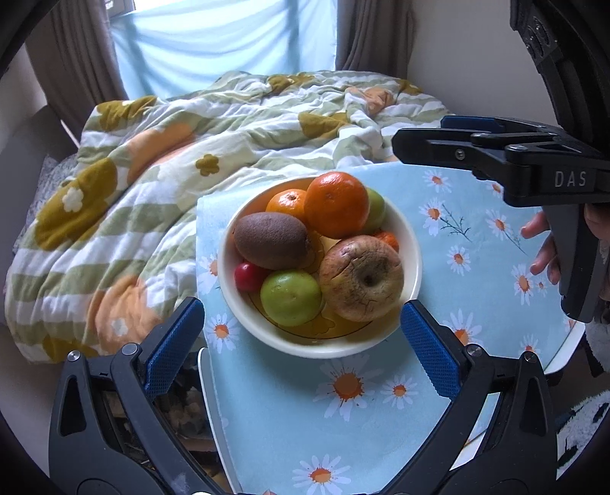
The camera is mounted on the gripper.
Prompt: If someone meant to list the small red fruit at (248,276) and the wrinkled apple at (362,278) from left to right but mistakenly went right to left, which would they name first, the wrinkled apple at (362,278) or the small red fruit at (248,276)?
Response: The wrinkled apple.

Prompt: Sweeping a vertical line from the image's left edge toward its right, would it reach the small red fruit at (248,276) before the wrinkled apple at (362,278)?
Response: Yes.

